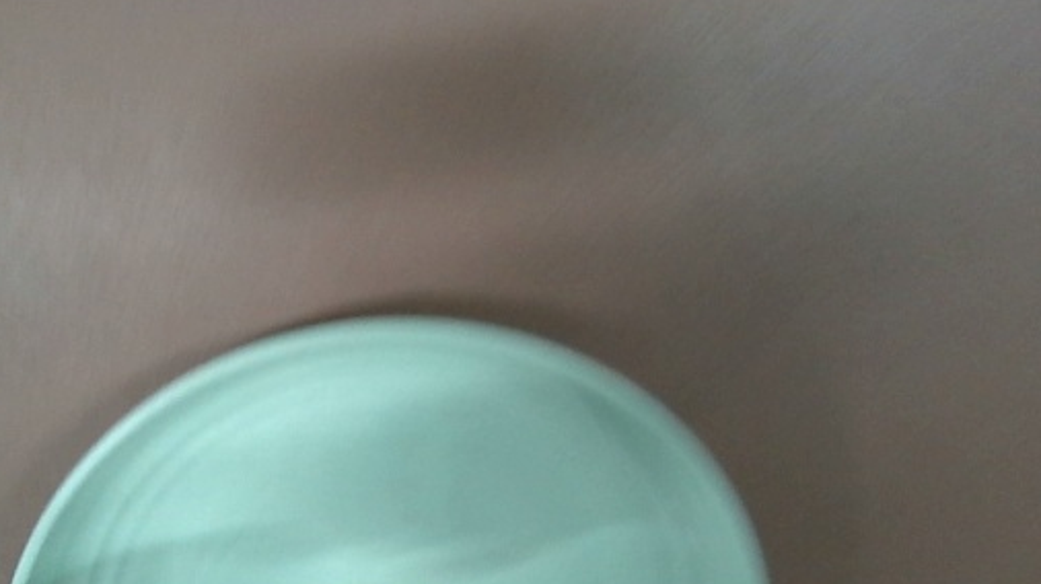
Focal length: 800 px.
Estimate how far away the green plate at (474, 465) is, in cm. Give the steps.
Physical size ≈ 17.9 cm
Opposite edges: (41, 516), (760, 557)
Size in the image = sqrt((760 - 41)^2 + (557 - 516)^2) = 720 px
Distance from the camera = focal length * physical size / size in the image = 800 * 17.9 / 720 = 19.9 cm
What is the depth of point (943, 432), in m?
0.23
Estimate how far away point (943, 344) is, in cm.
22.7
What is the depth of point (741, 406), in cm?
22.6
